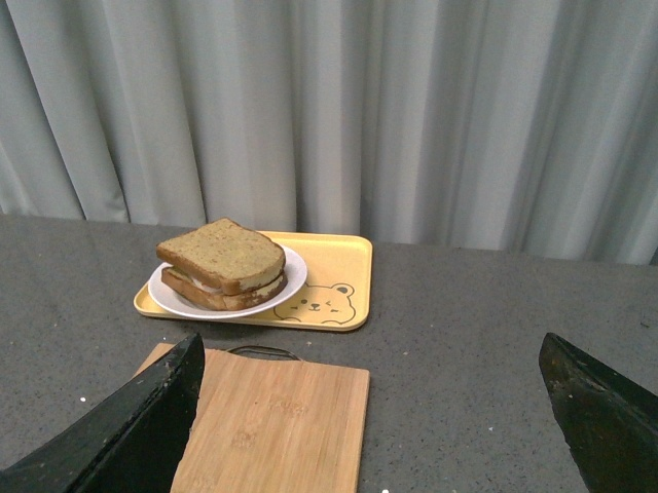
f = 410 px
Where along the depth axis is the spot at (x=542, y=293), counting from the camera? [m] 0.577 meters
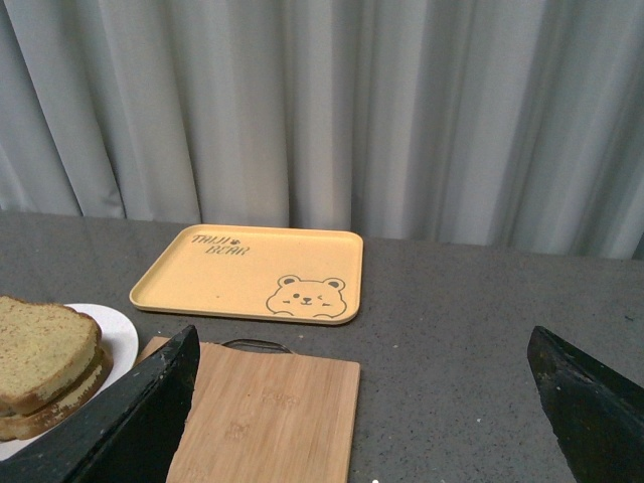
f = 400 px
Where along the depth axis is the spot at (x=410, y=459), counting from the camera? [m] 0.355 meters
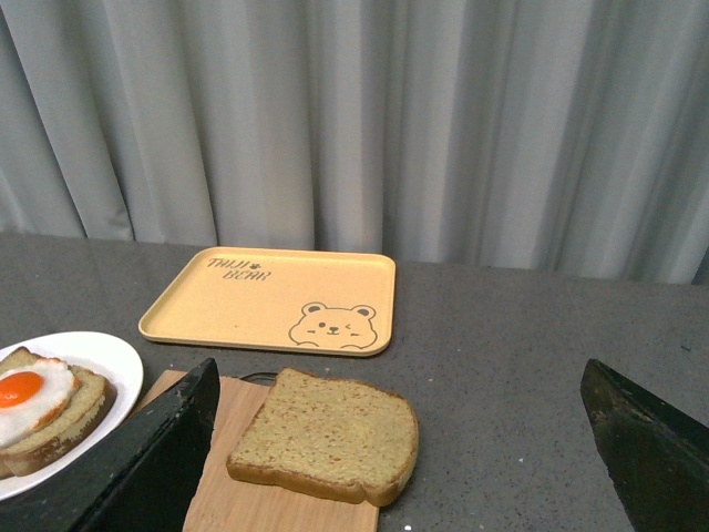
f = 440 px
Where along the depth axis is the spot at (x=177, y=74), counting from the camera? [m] 0.601 meters
